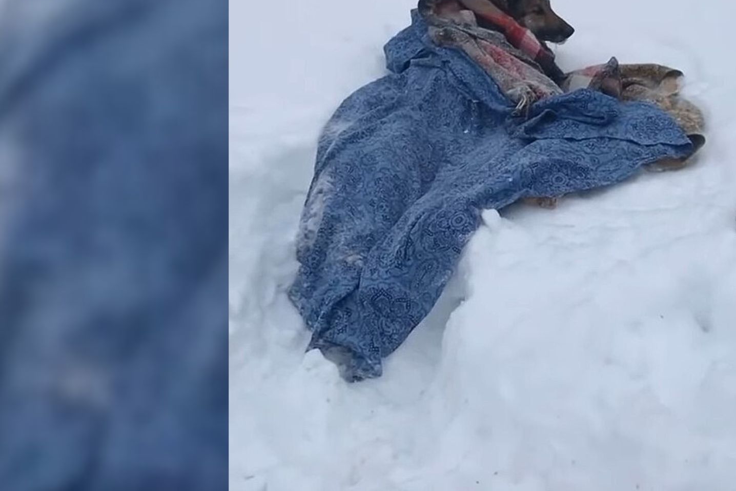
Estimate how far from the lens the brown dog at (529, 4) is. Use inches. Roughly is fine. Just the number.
185
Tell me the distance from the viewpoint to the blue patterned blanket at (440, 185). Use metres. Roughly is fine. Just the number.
4.26
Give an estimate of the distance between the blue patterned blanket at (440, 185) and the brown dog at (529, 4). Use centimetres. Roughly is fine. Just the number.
76
